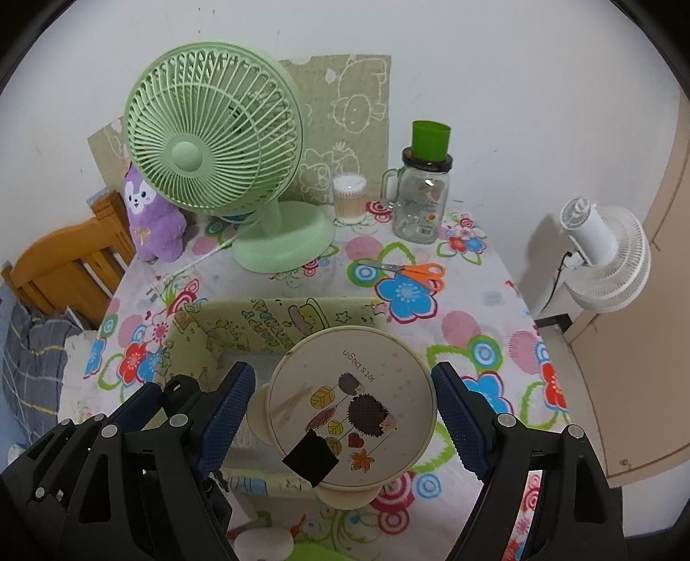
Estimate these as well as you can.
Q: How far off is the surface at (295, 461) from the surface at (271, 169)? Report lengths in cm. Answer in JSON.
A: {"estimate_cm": 24.6}
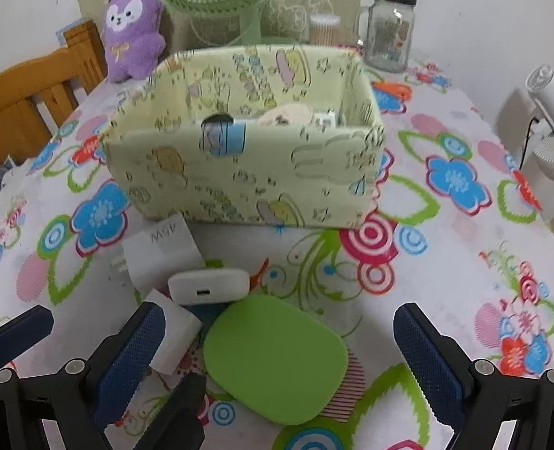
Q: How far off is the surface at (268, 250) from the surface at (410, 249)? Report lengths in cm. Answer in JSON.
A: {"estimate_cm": 11.7}
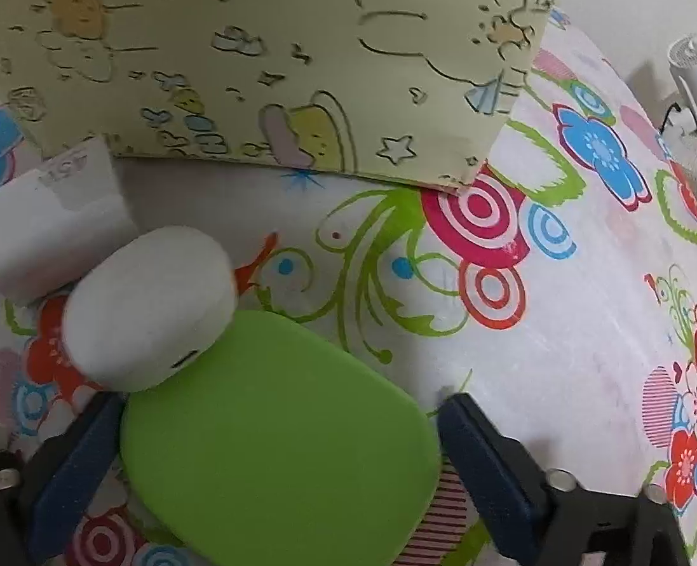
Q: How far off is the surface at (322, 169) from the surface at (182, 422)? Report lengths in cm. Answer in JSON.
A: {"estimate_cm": 10.2}
